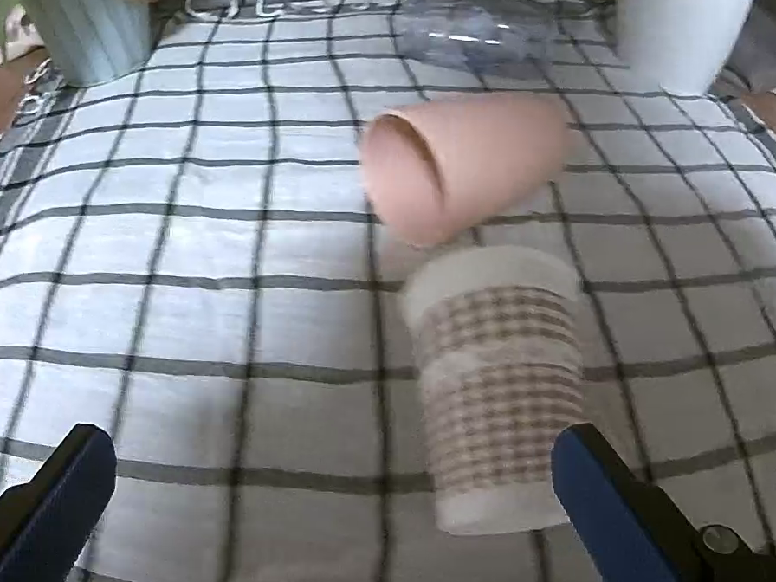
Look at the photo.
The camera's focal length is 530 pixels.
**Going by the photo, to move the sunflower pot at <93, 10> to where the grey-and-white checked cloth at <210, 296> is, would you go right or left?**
Right

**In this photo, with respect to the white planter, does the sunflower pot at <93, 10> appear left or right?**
Left

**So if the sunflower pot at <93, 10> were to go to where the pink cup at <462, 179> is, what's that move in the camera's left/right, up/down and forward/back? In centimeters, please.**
26.8 centimeters to the right, then 18.7 centimeters down, then 14.9 centimeters back

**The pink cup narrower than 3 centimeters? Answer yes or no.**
No

